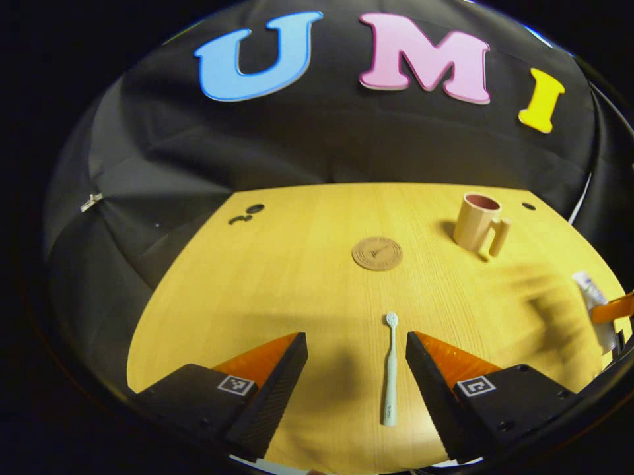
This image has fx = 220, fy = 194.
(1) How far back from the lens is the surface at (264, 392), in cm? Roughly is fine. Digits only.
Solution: 7
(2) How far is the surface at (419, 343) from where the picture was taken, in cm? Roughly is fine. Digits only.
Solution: 11
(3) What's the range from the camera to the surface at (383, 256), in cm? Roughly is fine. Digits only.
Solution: 34
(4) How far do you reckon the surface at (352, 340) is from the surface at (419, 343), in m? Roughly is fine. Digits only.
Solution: 0.14
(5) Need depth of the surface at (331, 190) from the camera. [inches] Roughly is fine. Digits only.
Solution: 23
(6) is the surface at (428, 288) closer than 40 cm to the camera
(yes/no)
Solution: yes
